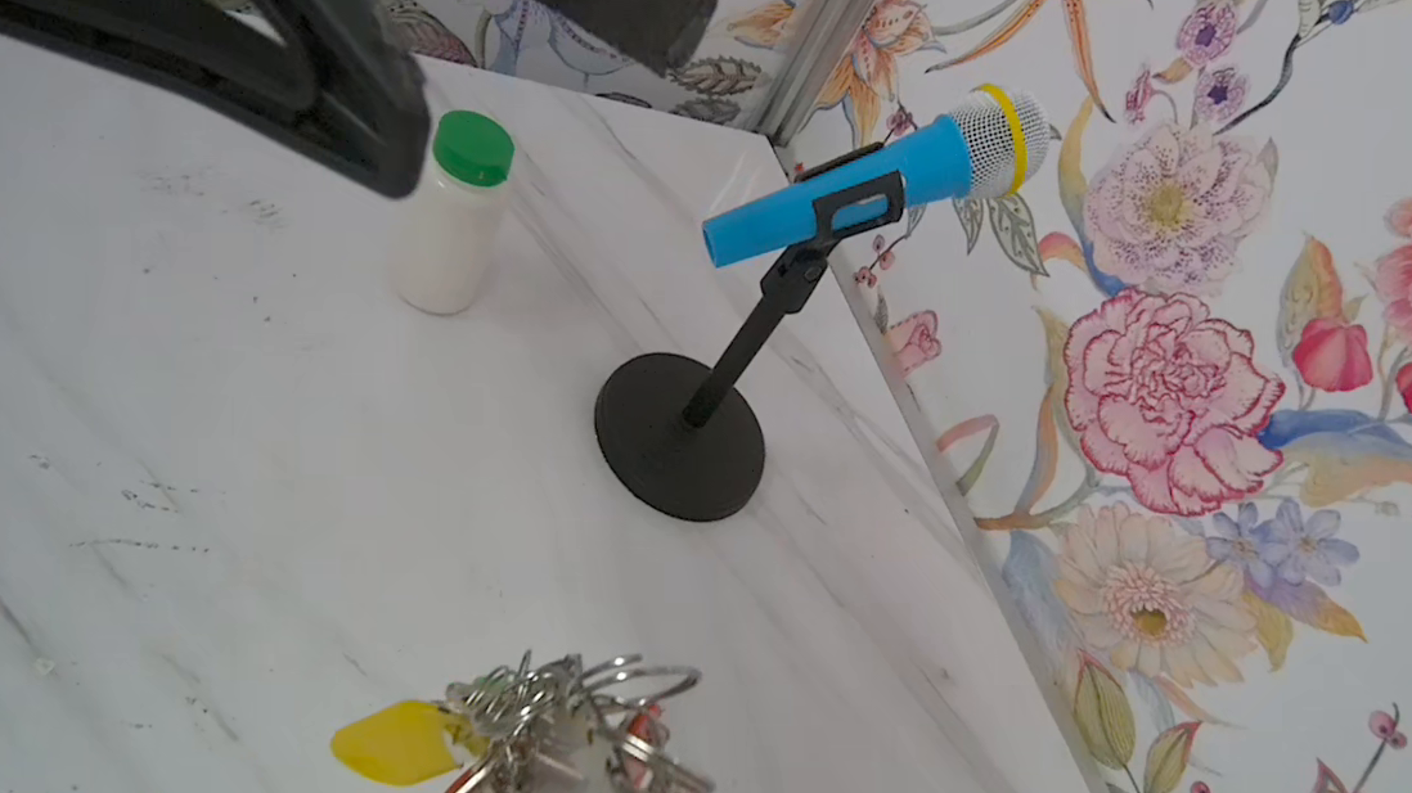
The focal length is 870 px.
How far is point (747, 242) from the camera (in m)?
0.41
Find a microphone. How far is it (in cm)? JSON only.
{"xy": [875, 183], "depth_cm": 41.2}
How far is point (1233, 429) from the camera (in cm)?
54.3
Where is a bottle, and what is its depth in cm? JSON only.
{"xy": [444, 247], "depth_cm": 48.5}
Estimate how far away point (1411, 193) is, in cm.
46.9
